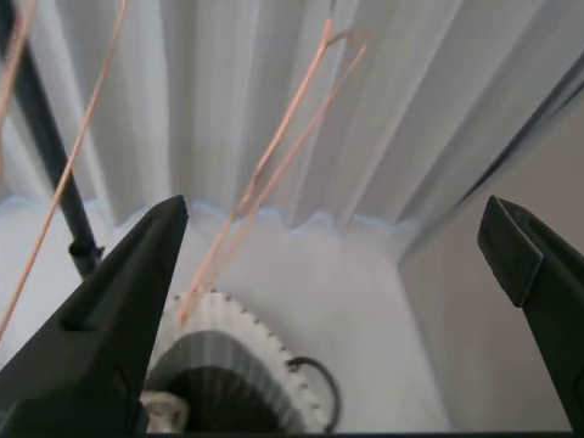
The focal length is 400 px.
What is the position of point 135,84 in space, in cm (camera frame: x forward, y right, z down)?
(95.9, -37.8, -32.6)

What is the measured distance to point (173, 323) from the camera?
0.778 meters

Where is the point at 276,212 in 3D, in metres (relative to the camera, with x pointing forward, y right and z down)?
(1.450, -0.055, -0.025)

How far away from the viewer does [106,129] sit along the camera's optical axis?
1033mm

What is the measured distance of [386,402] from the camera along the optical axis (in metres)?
1.187

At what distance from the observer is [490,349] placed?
1057 millimetres

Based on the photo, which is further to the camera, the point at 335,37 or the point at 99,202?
the point at 99,202

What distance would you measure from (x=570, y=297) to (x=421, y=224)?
1.496 metres

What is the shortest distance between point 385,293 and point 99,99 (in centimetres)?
107.1

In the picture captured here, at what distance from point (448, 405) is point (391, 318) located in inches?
12.39

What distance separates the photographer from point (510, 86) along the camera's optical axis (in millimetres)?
1060

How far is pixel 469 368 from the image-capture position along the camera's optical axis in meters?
1.124

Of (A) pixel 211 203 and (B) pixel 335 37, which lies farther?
(A) pixel 211 203

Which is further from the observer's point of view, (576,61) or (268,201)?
(268,201)

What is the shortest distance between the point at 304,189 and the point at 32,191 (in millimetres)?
862

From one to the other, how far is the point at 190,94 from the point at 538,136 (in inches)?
35.44

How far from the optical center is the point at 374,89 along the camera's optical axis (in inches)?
40.97

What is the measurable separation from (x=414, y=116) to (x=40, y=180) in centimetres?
111.8

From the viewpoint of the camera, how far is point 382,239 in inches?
60.49

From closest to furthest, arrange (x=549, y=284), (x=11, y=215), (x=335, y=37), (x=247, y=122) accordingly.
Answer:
(x=549, y=284), (x=335, y=37), (x=247, y=122), (x=11, y=215)

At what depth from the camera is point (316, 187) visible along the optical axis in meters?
1.338

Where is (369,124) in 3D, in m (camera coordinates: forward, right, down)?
(1.136, 0.225, -0.274)

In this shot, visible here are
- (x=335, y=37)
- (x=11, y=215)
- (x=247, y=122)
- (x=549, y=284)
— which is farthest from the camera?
(x=11, y=215)
